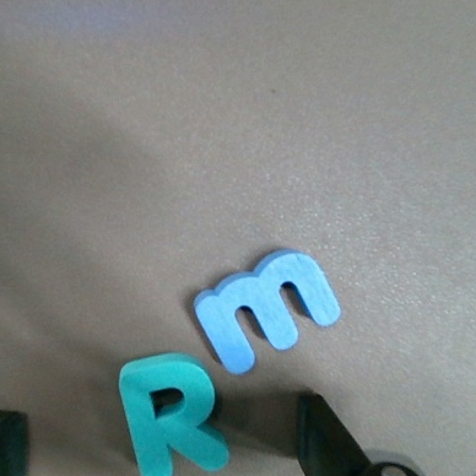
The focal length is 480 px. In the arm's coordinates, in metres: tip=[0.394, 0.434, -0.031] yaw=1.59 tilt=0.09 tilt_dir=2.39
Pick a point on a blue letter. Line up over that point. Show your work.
Blue letter: at (254, 290)
Where the gripper would land: (161, 400)
Gap right in the picture ≈ 0.027 m
Gap up in the picture ≈ 0.042 m
Picture right, in the arm's axes = (cos(yaw), sin(yaw)) = (cos(1.59), sin(1.59)) = (-0.019, 1.000)
Picture up, in the arm's axes = (-sin(yaw), cos(yaw)) = (-1.000, -0.019)
Move = gap right × picture right + gap up × picture up = 0.027 × (-0.019, 1.000) + 0.042 × (-1.000, -0.019) = (-0.043, 0.026) m
Target = tip + move = (0.394, 0.434) + (-0.043, 0.026) = (0.351, 0.460) m
Length of the move = √((-0.043)² + 0.026²) = 0.050 m
Lined up already (within 0.02 m)? 0.050 ≥ 0.02, so no
